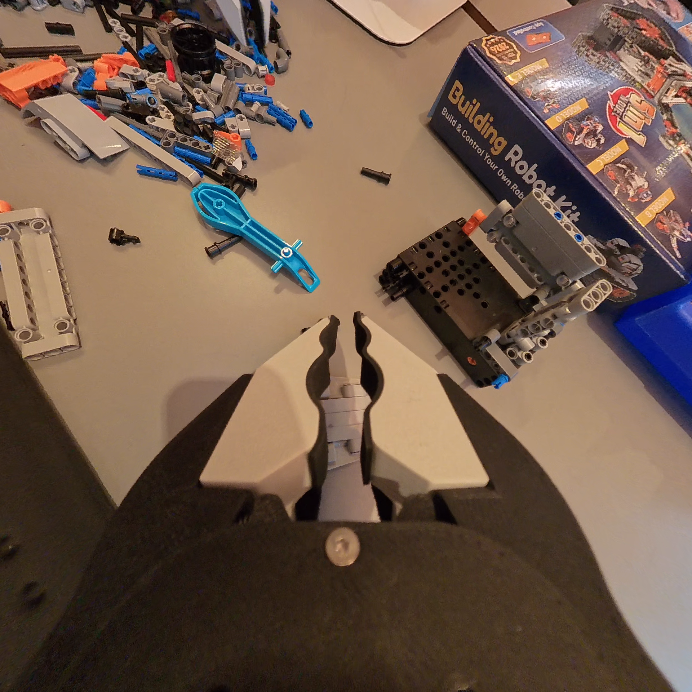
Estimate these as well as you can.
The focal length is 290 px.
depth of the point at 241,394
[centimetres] About 8.6 centimetres
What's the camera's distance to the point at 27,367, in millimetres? About 150 millimetres
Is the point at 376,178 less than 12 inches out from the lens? Yes
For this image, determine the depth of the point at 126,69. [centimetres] About 20.6 centimetres
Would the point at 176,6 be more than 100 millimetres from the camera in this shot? Yes
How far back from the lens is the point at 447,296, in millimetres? About 188 millimetres
